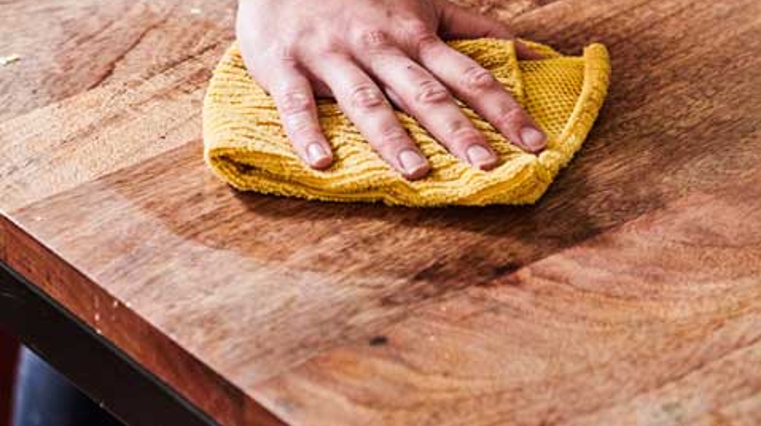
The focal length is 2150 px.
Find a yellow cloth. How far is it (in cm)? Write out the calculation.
Position in the image: (359, 164)
Edges: (206, 151), (594, 116)
Span in the image = sqrt((594 - 206)**2 + (151 - 116)**2) = 390 px
True span ~ 19.0 cm
Distance = focal length * true span / span in the image = 2150 * 19.0 / 390 = 104.7 cm
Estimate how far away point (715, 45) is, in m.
1.17
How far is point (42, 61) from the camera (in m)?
1.17
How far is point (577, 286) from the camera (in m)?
0.97
